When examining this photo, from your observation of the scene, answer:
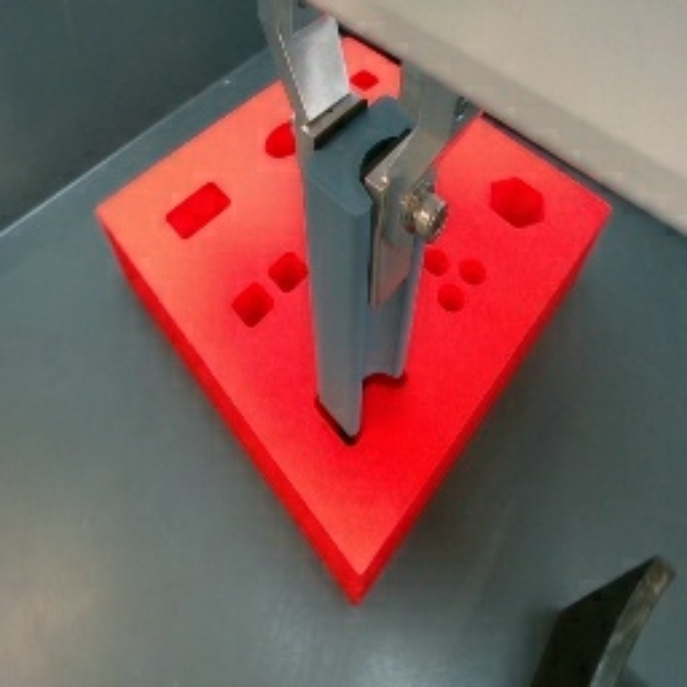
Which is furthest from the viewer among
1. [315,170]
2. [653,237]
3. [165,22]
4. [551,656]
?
[165,22]

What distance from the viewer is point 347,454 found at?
184 millimetres

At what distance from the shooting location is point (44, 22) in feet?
0.968

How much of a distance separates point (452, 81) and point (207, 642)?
0.203 metres

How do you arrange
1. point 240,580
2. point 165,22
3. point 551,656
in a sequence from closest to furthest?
1. point 551,656
2. point 240,580
3. point 165,22

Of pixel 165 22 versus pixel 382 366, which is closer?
pixel 382 366

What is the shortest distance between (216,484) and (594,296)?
0.866ft

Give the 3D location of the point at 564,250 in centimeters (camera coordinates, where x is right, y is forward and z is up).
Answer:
(13.1, 23.7, 4.0)

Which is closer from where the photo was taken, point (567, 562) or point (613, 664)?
point (613, 664)

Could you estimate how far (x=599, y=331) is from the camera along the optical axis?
274 mm

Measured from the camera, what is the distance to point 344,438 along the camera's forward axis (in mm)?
193

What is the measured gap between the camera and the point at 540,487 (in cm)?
22.8

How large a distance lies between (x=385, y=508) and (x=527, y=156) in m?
0.205

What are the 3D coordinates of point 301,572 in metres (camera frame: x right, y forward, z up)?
(-0.017, 0.209, -0.086)

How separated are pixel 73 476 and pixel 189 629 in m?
0.096

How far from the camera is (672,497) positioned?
0.225 metres

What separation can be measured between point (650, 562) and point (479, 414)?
0.283 feet

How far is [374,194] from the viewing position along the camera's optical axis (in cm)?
11.6

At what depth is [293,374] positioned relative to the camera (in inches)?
7.97

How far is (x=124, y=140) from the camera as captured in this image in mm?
364

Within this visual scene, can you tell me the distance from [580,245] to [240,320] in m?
0.195

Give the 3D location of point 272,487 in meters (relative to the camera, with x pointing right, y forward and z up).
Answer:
(-0.034, 0.226, -0.058)

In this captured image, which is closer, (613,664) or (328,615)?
(613,664)
